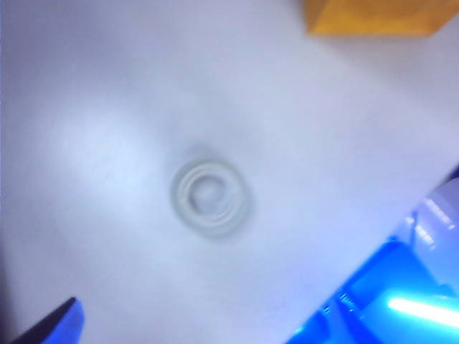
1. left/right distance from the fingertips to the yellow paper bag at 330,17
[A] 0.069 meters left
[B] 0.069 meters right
B
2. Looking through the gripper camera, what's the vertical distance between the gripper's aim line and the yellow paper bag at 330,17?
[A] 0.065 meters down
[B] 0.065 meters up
B
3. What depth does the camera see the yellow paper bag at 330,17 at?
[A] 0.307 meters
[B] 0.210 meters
B
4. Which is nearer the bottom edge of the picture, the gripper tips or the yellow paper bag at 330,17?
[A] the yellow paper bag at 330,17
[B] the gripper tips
B
